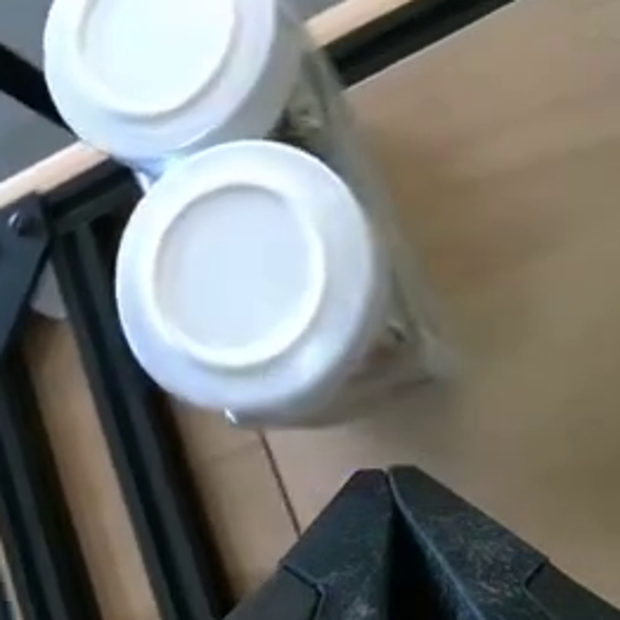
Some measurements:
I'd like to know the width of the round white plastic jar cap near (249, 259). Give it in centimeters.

4.5 cm

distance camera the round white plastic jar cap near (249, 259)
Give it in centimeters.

12.3 cm

